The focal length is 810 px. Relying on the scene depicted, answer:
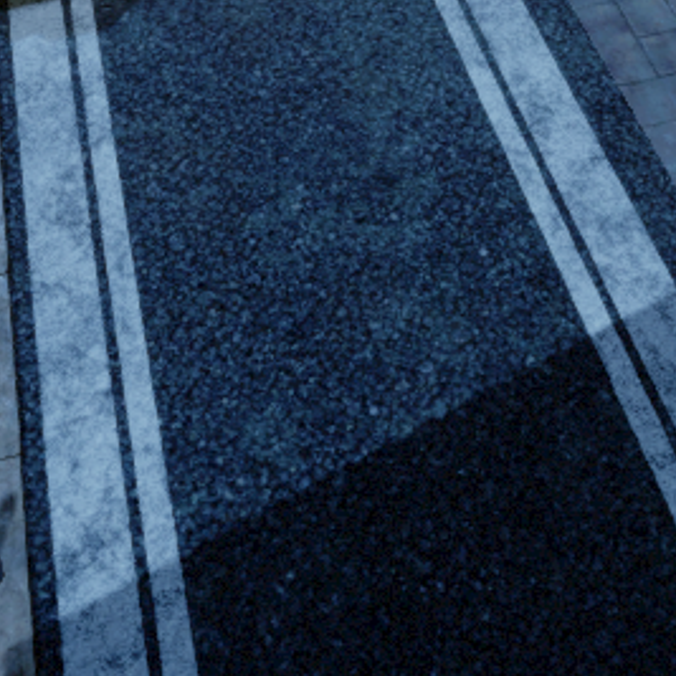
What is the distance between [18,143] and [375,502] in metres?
3.68

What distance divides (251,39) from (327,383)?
2939 mm

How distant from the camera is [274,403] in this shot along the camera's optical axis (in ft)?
17.1

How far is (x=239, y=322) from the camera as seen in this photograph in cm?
541

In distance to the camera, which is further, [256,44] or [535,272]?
[256,44]

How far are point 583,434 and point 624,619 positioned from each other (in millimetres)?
996

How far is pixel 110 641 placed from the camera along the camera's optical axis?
475 cm

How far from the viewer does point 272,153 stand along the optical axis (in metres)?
5.88

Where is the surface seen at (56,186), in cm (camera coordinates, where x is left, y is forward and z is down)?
(206, 574, -113)

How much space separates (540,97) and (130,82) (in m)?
3.22

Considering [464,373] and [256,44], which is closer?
[464,373]

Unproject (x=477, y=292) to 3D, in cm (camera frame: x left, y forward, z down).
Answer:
(-93, 552, -35)

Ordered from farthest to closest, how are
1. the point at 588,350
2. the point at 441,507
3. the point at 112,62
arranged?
the point at 112,62, the point at 588,350, the point at 441,507

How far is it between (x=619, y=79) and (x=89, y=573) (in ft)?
16.7

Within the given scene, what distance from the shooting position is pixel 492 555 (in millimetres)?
4959

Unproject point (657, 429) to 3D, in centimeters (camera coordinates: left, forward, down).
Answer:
(-194, 523, 50)

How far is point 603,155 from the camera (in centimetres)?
593

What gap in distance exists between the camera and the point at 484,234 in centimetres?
568

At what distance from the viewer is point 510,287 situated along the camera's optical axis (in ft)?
18.2

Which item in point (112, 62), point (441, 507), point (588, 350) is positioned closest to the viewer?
point (441, 507)

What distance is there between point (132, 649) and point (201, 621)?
385 millimetres

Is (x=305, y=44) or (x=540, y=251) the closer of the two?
(x=540, y=251)

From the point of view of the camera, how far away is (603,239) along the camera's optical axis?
5683mm
